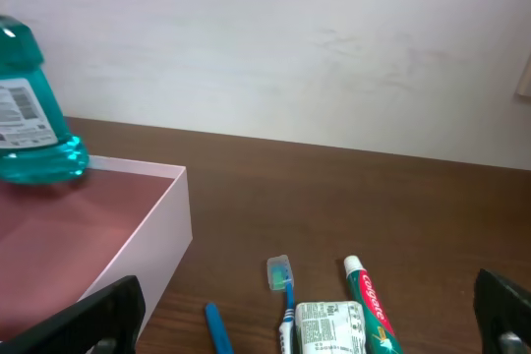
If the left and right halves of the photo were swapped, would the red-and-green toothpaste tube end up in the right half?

No

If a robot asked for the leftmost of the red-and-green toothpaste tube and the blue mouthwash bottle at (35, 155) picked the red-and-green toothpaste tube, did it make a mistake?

Yes

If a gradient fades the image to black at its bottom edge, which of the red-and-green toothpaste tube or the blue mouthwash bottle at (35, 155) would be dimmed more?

The red-and-green toothpaste tube

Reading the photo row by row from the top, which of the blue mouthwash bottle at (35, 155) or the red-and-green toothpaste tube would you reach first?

The blue mouthwash bottle

